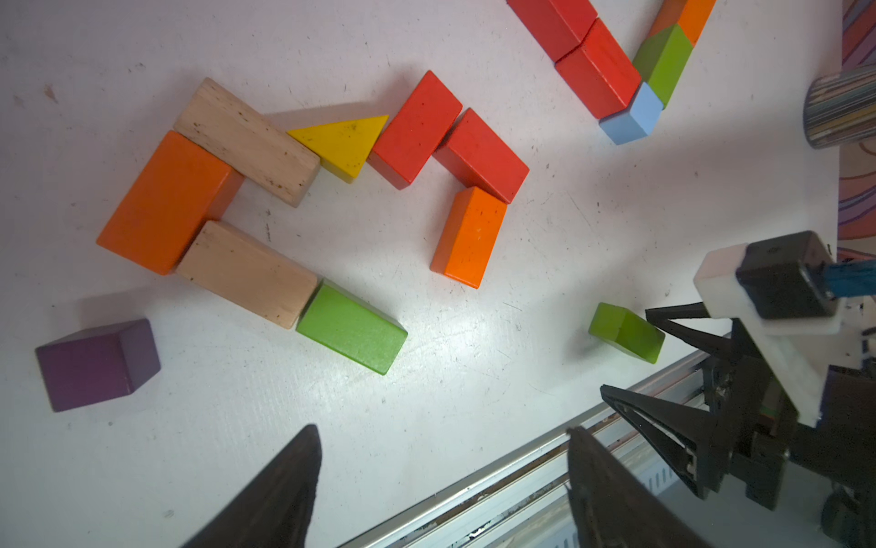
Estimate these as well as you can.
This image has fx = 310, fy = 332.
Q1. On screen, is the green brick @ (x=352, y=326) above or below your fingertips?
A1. The green brick @ (x=352, y=326) appears above the fingertips in the camera image.

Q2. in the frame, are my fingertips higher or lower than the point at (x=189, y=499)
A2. The fingertips are higher in the frame.

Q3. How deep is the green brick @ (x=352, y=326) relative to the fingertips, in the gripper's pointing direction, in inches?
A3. The green brick @ (x=352, y=326) is 3.4 inches ahead.

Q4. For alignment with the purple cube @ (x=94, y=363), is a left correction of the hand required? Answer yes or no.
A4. yes

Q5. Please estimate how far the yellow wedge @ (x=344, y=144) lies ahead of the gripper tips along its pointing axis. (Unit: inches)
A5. 4.7 inches or so.

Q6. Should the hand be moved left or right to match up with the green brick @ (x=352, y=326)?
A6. That's left.

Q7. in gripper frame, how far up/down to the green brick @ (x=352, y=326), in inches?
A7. It's 0.9 inches down.

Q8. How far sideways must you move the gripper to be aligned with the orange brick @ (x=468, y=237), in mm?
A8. That's 20 millimetres to the right.

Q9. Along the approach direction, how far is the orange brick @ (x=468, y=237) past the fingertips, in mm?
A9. Estimated 129 millimetres.

